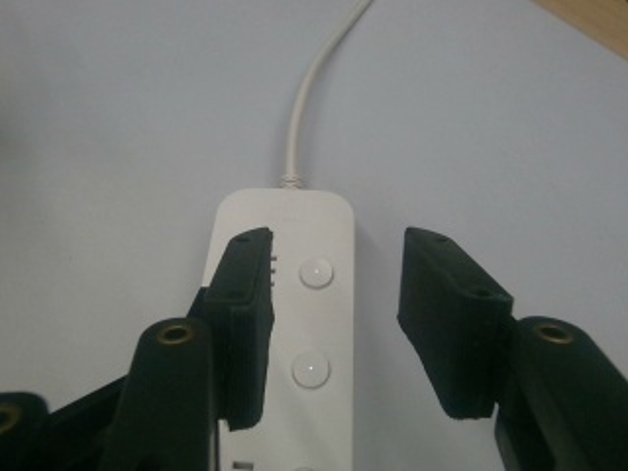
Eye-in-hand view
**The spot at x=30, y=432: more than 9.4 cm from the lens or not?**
Nope.

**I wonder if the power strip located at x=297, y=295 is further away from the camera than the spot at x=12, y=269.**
Nope.

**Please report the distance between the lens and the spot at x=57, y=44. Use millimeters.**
~324 mm.

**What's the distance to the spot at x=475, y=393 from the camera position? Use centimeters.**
~7.8 cm.

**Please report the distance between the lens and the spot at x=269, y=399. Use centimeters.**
~16.2 cm.

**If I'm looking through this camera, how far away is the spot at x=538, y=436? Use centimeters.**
~6.3 cm.

